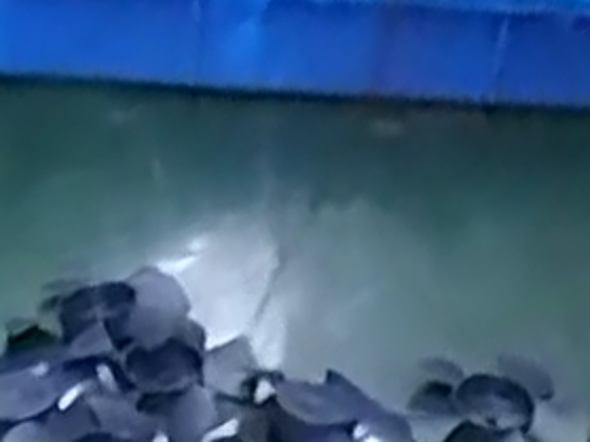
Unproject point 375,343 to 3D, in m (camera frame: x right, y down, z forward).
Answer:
(0.033, 0.050, 0.563)

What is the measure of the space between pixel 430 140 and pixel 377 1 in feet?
0.26

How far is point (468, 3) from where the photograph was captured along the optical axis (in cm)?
70.6

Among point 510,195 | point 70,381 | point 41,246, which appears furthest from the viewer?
point 510,195

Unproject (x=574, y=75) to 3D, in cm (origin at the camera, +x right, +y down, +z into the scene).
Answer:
(14.7, -7.7, 71.7)

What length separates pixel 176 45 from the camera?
0.70 metres

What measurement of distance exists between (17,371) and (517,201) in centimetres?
26.2

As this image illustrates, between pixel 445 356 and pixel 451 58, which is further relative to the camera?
pixel 451 58

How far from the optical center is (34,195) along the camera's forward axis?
622mm

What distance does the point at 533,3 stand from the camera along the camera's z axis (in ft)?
2.31

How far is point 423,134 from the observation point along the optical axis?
721 millimetres

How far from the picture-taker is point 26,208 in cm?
61.3

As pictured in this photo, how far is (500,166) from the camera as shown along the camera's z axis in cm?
68.7

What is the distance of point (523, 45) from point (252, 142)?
0.492 feet

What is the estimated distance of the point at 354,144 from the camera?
0.71m

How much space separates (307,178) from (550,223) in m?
0.12

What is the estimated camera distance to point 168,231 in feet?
2.10

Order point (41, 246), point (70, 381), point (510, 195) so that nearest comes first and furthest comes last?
point (70, 381) < point (41, 246) < point (510, 195)

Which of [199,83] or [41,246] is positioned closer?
[41,246]

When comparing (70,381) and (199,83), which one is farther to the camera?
(199,83)

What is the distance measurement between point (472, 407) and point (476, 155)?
0.675 ft

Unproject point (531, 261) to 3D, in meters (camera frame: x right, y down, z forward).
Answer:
(0.107, 0.018, 0.618)

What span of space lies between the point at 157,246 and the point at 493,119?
0.655 feet
